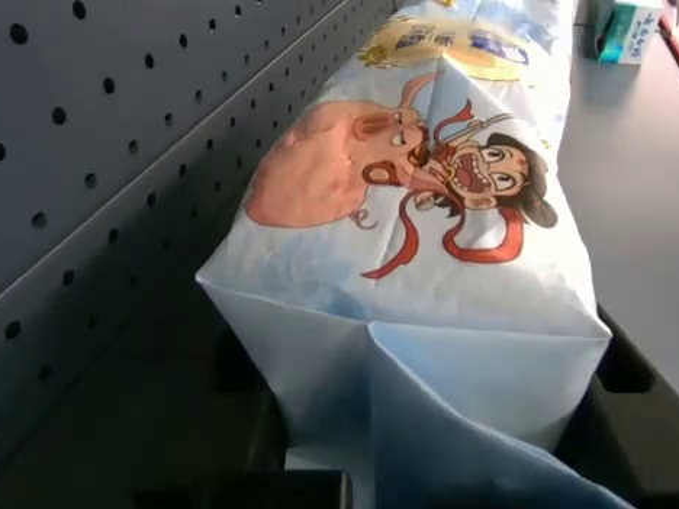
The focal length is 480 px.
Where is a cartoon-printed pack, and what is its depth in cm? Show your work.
Pixel: (395, 274)
Edges: (204, 288), (585, 250)
Apparent size = sqrt((585 - 204)**2 + (288 - 250)**2) = 383 px
Real size ~ 6.8 cm
Depth = focal length * real size / apparent size = 480 * 6.8 / 383 = 8.5 cm
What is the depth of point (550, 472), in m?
0.07
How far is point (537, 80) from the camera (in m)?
0.13
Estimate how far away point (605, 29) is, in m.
0.41
